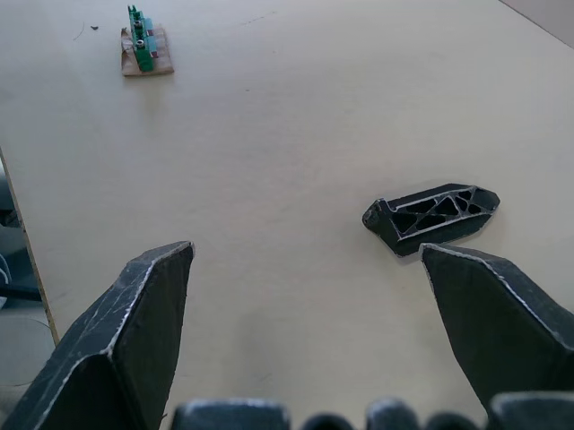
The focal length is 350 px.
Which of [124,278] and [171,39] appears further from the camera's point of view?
[171,39]

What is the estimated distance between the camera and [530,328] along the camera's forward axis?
2.48 inches

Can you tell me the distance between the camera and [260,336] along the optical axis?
0.458 ft

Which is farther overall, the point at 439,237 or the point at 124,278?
the point at 439,237

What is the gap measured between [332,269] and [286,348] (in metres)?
0.041

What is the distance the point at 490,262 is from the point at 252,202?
120 millimetres

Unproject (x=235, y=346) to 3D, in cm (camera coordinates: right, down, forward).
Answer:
(-2.0, 5.1, 13.6)

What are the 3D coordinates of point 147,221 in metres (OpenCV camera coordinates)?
(-0.066, 0.004, 0.166)

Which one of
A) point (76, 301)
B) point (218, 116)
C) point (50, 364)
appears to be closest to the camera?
point (50, 364)

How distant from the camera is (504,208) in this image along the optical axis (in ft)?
0.600

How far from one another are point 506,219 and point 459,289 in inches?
4.67

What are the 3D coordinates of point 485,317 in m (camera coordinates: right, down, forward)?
(0.042, 0.022, 0.075)

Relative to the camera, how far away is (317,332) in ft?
0.467

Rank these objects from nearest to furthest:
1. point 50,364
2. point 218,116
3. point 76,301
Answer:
1. point 50,364
2. point 76,301
3. point 218,116

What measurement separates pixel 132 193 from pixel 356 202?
0.368ft

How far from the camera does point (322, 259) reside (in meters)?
0.162

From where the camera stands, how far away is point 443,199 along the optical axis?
6.85 inches

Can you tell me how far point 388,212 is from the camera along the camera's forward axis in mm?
165

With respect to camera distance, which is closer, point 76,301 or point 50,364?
point 50,364

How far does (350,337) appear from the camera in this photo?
0.141 meters

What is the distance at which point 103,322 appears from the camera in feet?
0.202
